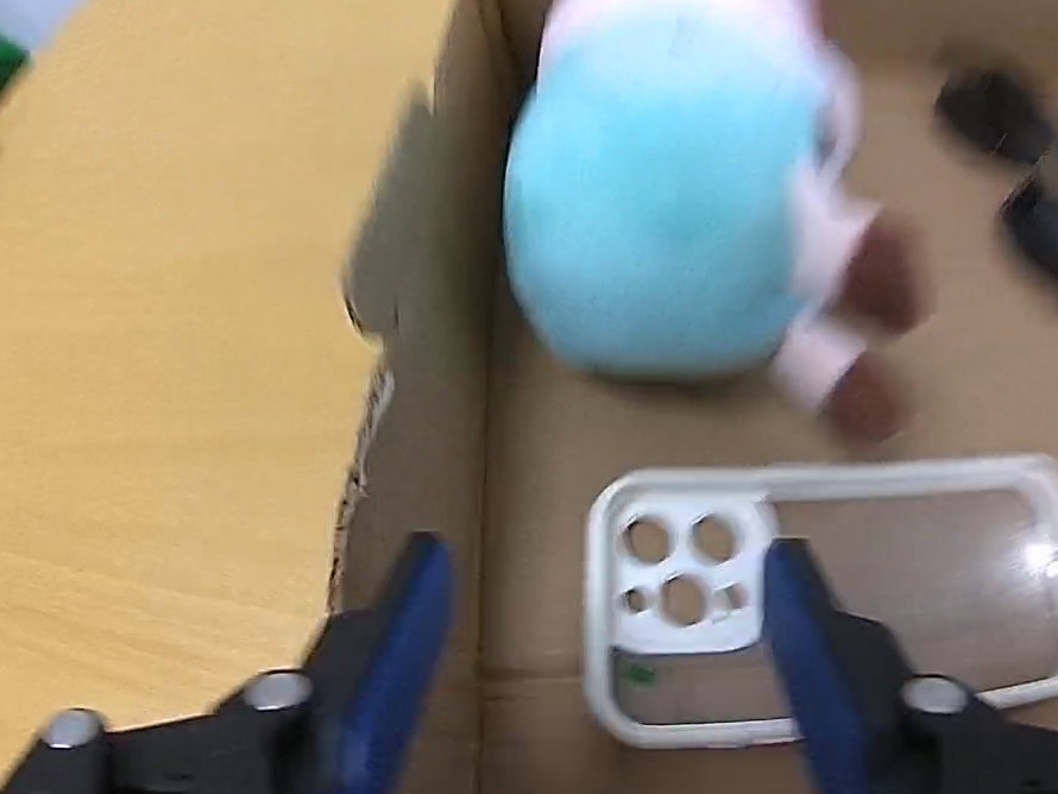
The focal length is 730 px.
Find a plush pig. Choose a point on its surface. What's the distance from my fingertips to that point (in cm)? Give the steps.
Where the fingertips would meet: pixel (600, 526), depth ≈ 13.1 cm
Plush pig: pixel (682, 224), depth ≈ 17.4 cm
Forward = object depth - fingertip depth = 17.4 - 13.1 = 4.3 cm
Right of the fingertips ≈ 2.0 cm
Down from the fingertips ≈ -6.2 cm
Straight-line distance = sqrt(forward^2 + right^2 + down^2) = sqrt(4.3^2 + 2.0^2 + (-6.2)^2) = 7.8 cm
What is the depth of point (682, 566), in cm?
19.1
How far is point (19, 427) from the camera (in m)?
0.211
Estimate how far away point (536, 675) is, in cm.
17.7
